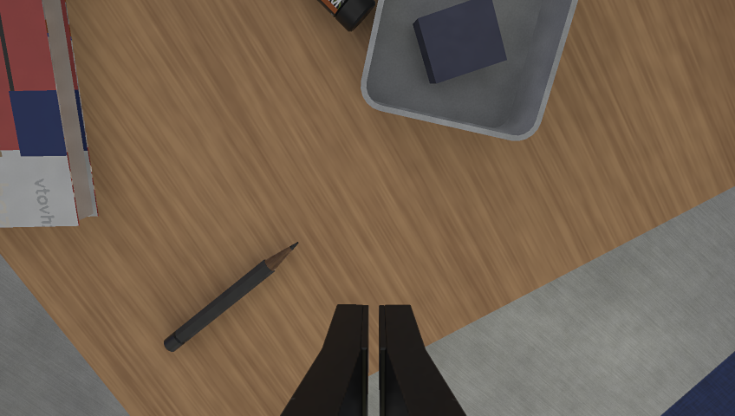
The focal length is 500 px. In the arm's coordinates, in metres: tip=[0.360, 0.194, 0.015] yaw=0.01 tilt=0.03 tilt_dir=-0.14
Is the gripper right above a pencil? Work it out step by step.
Pencil: pixel (225, 300)
Spot straight below the gripper: (368, 236)
Offset right in the image ≈ -0.075 m
Offset up in the image ≈ -0.032 m
Image right, in the arm's axes = (cos(yaw), sin(yaw)) = (cos(0.01), sin(0.01)) = (1.000, 0.010)
Image up, in the arm's axes = (-sin(yaw), cos(yaw)) = (-0.010, 1.000)
Move = offset right * image right + offset up * image up = -0.075 * (1.000, 0.010) + (-0.032) * (-0.010, 1.000) = (-0.075, -0.033) m
New position = tip + move = (0.360, 0.194) + (-0.075, -0.033) = (0.285, 0.161) m
Distance to move = sqrt((-0.075)^2 + (-0.033)^2) = 0.082 m
Lined up (within 0.02 m)? 0.082 >= 0.02, so no
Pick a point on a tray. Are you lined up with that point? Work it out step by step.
Tray: pixel (477, 93)
Spot straight below the gripper: (368, 236)
Offset right in the image ≈ 0.053 m
Offset up in the image ≈ 0.072 m
Image right, in the arm's axes = (cos(yaw), sin(yaw)) = (cos(0.01), sin(0.01)) = (1.000, 0.010)
Image up, in the arm's axes = (-sin(yaw), cos(yaw)) = (-0.010, 1.000)
Move = offset right * image right + offset up * image up = 0.053 * (1.000, 0.010) + 0.072 * (-0.010, 1.000) = (0.052, 0.073) m
New position = tip + move = (0.360, 0.194) + (0.052, 0.073) = (0.412, 0.267) m
Distance to move = sqrt(0.052^2 + 0.073^2) = 0.090 m
Lined up (within 0.02 m)? 0.090 >= 0.02, so no
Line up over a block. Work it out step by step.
Block: pixel (459, 40)
Spot straight below the gripper: (368, 236)
Offset right in the image ≈ 0.039 m
Offset up in the image ≈ 0.096 m
Image right, in the arm's axes = (cos(yaw), sin(yaw)) = (cos(0.01), sin(0.01)) = (1.000, 0.010)
Image up, in the arm's axes = (-sin(yaw), cos(yaw)) = (-0.010, 1.000)
Move = offset right * image right + offset up * image up = 0.039 * (1.000, 0.010) + 0.096 * (-0.010, 1.000) = (0.038, 0.096) m
New position = tip + move = (0.360, 0.194) + (0.038, 0.096) = (0.398, 0.290) m
Distance to move = sqrt(0.038^2 + 0.096^2) = 0.103 m
Lined up before moving (within 0.02 m)? 0.103 >= 0.02, so no
